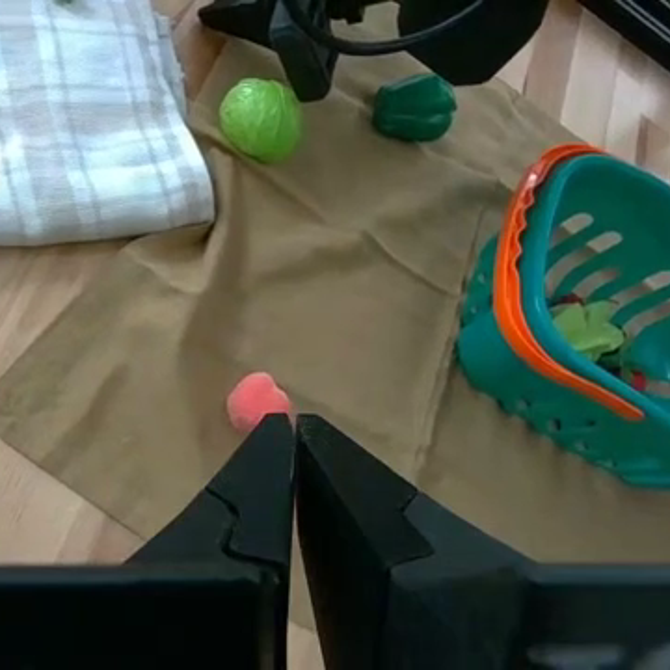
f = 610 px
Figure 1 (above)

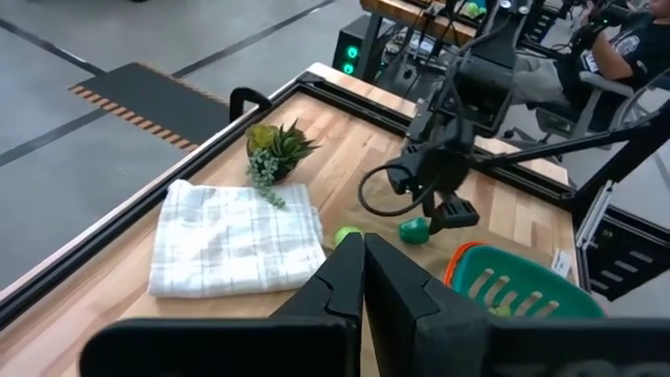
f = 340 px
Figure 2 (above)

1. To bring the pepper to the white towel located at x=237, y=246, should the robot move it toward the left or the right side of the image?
left
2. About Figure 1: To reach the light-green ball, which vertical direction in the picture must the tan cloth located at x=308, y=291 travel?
up
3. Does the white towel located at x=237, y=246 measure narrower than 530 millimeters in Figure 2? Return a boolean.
True
